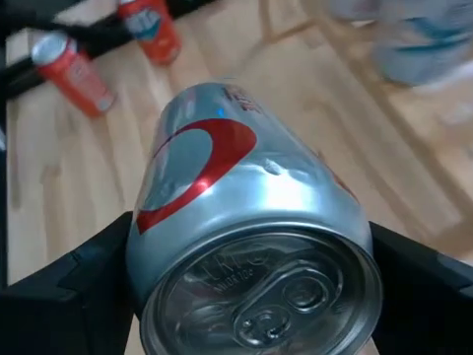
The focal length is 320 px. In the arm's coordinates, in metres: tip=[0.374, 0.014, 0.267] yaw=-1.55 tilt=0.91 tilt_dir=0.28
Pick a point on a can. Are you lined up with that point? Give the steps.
Can: pixel (247, 246)
Going straight down, the gripper lands at: (252, 228)
Gap right in the picture ≈ 0.008 m
Gap up in the picture ≈ -0.017 m
Picture right, in the arm's axes = (cos(yaw), sin(yaw)) = (cos(-1.55), sin(-1.55)) = (0.021, -1.000)
Picture up, in the arm's axes = (-sin(yaw), cos(yaw)) = (1.000, 0.021)
Move = gap right × picture right + gap up × picture up = 0.008 × (0.021, -1.000) + (-0.017) × (1.000, 0.021) = (-0.017, -0.008) m
Target = tip + move = (0.374, 0.014) + (-0.017, -0.008) = (0.357, 0.006) m
Distance to move = √((-0.017)² + (-0.008)²) = 0.019 m
Lined up (within 0.02 m)? 0.019 < 0.02, so yes
